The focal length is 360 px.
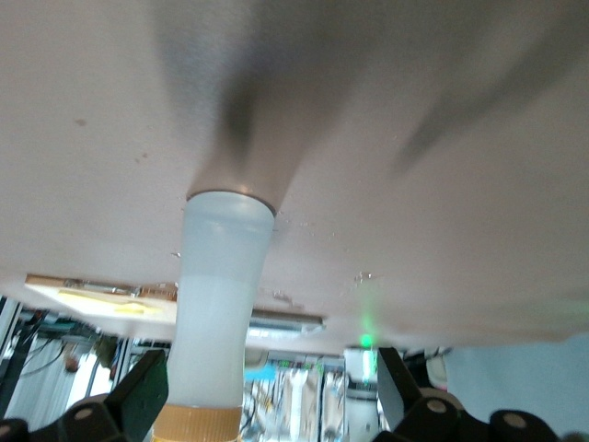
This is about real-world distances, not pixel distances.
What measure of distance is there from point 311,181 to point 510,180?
0.122m

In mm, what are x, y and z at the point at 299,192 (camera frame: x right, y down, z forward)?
(2, -21, 253)

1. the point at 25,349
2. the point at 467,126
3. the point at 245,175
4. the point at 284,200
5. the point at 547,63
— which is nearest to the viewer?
the point at 547,63

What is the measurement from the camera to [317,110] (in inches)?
6.79

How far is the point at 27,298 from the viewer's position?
2.551ft

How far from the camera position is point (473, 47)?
0.134m

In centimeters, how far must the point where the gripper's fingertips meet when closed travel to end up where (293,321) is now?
58.2

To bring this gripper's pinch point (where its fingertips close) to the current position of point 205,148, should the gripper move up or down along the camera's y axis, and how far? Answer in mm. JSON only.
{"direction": "up", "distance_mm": 103}

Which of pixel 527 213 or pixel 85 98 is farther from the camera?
pixel 527 213

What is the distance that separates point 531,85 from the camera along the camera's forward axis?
14.9 centimetres

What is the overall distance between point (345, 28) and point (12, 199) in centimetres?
31.4

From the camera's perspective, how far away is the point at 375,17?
127mm

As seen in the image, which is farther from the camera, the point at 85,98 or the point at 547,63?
the point at 85,98

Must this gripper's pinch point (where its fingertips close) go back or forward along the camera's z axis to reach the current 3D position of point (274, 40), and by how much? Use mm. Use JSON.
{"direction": "back", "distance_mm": 25}

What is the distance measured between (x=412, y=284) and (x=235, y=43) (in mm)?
392

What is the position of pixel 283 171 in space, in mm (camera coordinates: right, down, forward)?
(-8, -32, 227)

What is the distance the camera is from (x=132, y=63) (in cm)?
15.3

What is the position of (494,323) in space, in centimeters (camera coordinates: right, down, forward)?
(38.9, 19.8, 69.3)

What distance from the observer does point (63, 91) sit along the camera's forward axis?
17.3 centimetres

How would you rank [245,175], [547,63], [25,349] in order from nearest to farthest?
[547,63] < [245,175] < [25,349]

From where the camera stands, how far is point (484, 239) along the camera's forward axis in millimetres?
306

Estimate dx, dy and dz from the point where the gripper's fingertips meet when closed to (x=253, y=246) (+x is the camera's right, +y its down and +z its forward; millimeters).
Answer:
(-20, -43, 93)

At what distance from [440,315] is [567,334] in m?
0.325

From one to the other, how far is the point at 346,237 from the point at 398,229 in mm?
47

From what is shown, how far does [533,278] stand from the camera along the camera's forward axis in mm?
397

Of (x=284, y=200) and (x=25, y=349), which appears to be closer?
(x=284, y=200)

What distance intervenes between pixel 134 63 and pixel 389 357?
6.36 inches
